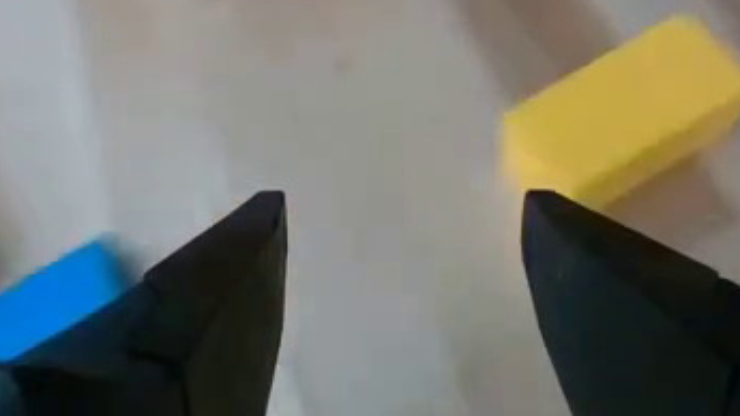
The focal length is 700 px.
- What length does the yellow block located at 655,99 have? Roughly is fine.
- 7 cm
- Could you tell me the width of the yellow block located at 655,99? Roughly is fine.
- 3 cm
